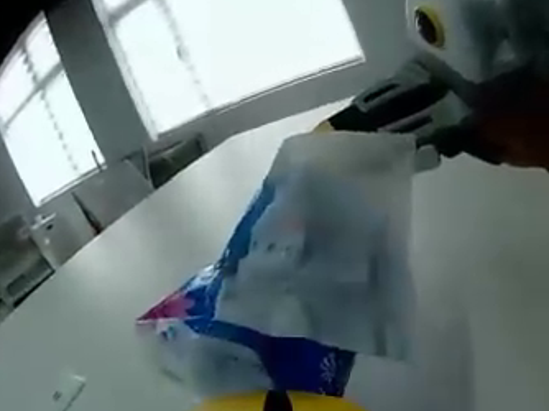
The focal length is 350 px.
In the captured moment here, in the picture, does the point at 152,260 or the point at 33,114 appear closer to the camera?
the point at 152,260

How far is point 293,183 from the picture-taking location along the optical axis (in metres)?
0.165

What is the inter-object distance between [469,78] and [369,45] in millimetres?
1975

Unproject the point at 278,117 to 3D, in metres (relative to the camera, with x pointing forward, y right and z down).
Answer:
(2.310, 0.025, -0.595)

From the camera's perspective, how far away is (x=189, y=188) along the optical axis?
43.46 inches

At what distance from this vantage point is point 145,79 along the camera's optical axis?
2.628 meters

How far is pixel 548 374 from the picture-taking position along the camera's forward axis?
0.155 metres

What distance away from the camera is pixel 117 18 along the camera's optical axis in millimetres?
2443

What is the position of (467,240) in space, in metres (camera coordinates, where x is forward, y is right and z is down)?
(0.320, 0.200, 0.034)

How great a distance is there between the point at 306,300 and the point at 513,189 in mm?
371

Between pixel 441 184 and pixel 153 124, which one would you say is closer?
pixel 441 184

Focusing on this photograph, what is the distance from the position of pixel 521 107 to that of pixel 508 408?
18.4 cm

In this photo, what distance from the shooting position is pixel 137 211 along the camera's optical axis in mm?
1155

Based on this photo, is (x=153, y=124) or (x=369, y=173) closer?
(x=369, y=173)

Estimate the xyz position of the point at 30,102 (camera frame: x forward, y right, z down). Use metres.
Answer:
(3.290, -2.909, -1.275)

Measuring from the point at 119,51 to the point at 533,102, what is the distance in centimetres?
310.5

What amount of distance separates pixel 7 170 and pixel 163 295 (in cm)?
526.3

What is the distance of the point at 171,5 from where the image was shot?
2241 millimetres

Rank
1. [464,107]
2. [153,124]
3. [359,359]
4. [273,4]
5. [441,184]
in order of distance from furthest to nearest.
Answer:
[153,124] > [273,4] > [441,184] > [359,359] > [464,107]

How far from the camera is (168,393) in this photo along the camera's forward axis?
0.944 feet

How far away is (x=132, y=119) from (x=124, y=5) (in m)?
1.014

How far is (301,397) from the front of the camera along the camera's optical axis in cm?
10.1

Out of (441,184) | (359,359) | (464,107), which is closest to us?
(464,107)
